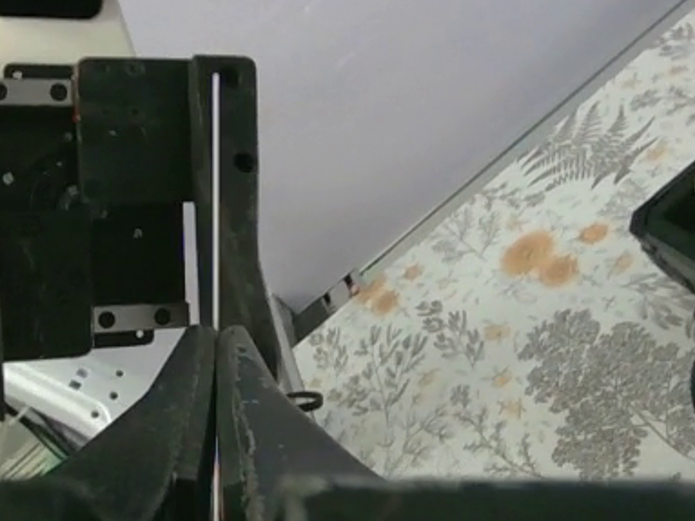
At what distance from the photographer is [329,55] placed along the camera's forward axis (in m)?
0.77

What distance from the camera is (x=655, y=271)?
564 millimetres

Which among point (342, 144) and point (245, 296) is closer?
point (245, 296)

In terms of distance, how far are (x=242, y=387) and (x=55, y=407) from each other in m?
0.48

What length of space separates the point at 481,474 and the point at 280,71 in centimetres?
42.6

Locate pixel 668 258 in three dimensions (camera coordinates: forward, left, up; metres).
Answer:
(0.509, -0.190, 0.002)

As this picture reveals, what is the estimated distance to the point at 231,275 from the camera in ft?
0.71

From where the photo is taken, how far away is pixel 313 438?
0.292 ft

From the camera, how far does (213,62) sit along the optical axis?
0.854 ft

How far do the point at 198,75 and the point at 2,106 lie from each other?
0.214ft

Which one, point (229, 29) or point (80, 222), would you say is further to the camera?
point (229, 29)

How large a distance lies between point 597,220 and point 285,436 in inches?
22.83

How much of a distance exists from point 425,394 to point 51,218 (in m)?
0.43

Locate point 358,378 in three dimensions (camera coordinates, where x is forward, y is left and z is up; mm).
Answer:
(693, -6, -102)

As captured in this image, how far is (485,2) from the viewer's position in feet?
2.59

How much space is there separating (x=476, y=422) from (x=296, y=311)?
35.3cm

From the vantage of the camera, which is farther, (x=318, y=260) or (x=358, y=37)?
(x=318, y=260)

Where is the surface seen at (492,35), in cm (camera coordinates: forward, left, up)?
(80.8, -14.1, 22.4)

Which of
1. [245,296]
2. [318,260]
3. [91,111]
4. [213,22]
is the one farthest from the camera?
[318,260]

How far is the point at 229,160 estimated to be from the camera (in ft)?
0.81

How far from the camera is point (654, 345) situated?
0.53m

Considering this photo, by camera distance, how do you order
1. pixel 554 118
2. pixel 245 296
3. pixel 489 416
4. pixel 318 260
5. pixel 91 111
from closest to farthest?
pixel 245 296
pixel 91 111
pixel 489 416
pixel 554 118
pixel 318 260

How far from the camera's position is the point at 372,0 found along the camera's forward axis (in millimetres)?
761
